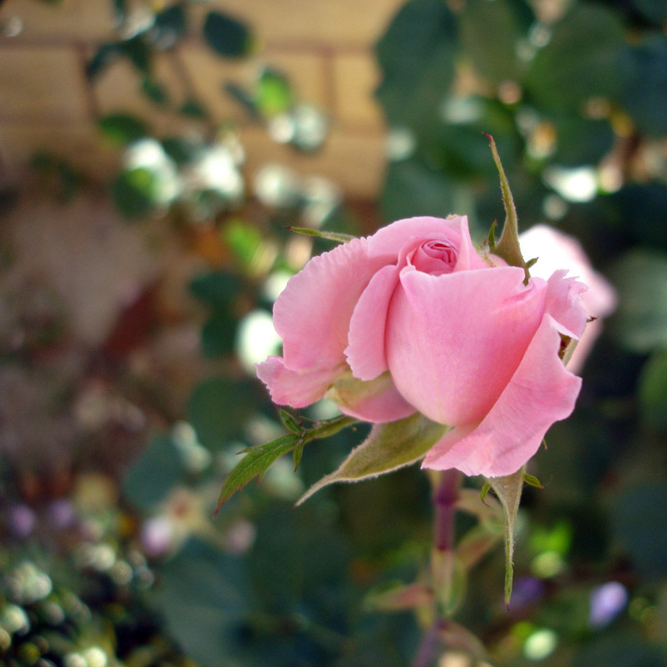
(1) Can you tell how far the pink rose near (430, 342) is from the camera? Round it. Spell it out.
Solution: Fifteen centimetres
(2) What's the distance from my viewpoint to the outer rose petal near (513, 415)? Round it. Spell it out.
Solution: Fifteen centimetres
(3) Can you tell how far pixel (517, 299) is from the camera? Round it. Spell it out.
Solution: Fourteen centimetres
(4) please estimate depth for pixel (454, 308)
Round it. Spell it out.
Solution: Fourteen centimetres
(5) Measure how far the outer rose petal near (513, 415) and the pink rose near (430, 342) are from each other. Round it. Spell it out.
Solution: Two centimetres
